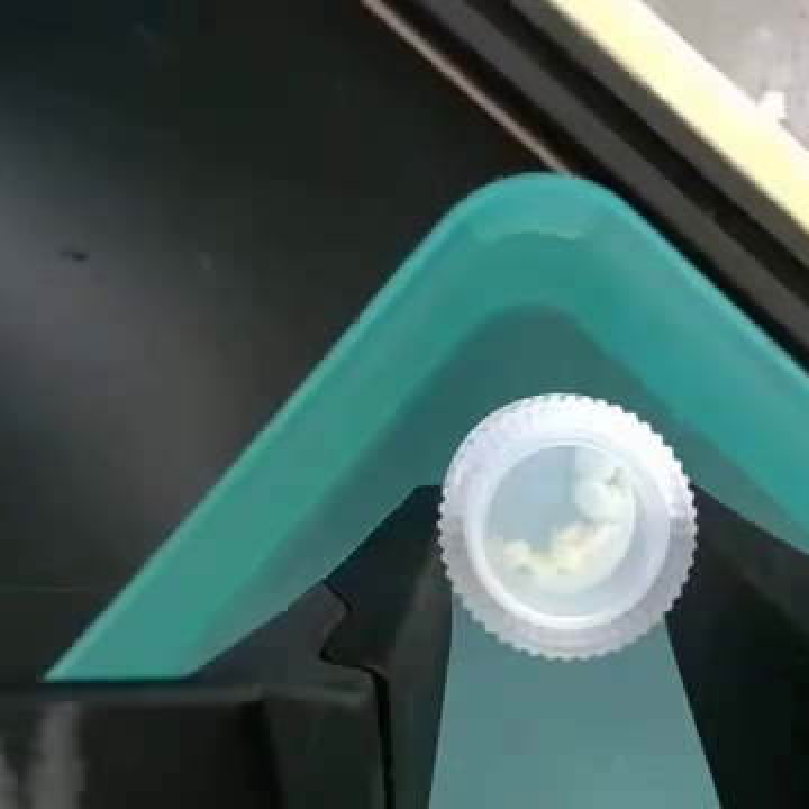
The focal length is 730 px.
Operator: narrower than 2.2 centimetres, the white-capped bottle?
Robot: no
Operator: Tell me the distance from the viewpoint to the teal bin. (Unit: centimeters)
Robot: 15.8 centimetres
